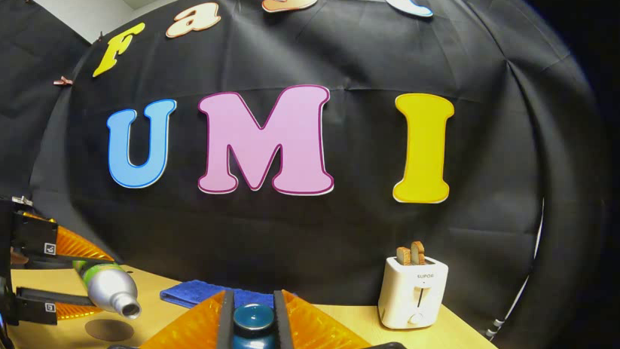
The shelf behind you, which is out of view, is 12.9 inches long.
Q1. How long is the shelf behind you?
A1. The shelf behind me is 12.9 inches long.

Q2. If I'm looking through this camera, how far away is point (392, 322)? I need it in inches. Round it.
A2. 16 inches

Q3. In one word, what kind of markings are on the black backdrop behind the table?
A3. Letters

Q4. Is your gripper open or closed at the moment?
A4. Closed around something blue

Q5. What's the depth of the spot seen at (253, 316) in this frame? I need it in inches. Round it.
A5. 4 inches

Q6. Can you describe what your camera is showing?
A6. A table against a black backdrop with colourful letters holds a white toaster with bread in it and a blue cloth, while orange-fingered grippers hold a bottle and a dark blue object.

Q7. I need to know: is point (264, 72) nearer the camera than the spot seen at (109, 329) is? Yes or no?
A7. no

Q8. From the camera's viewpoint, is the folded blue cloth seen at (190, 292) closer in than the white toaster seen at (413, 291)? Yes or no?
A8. no

